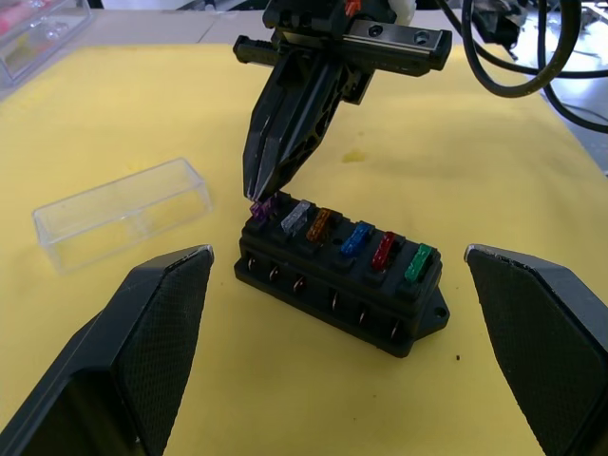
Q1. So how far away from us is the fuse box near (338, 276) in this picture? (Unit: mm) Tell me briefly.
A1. The distance between the lens and the fuse box near (338, 276) is 155 mm.

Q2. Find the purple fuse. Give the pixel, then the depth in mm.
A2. (259, 211), 179 mm

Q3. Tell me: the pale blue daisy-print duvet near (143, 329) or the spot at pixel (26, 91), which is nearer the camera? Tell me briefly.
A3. There isn't a pale blue daisy-print duvet in this view.

